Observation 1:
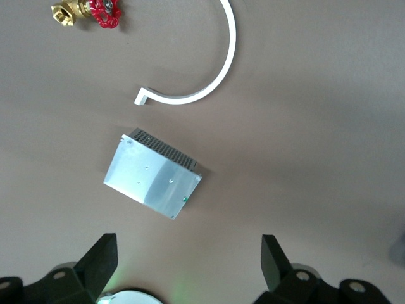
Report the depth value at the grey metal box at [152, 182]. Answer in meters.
0.379 m.
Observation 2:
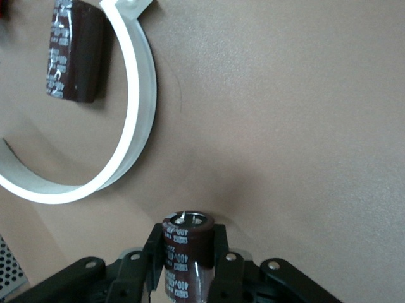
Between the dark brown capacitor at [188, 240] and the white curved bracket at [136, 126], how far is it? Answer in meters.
0.074 m.
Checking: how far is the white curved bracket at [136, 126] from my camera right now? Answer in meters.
0.152 m.
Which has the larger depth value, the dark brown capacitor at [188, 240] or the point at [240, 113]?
The point at [240, 113].
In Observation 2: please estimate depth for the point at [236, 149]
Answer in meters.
0.160 m.
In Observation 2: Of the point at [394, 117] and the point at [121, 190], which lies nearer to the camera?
The point at [394, 117].
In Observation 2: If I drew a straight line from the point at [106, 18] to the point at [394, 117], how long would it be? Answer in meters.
0.191 m.
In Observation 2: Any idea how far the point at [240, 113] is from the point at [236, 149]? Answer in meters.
0.023 m.
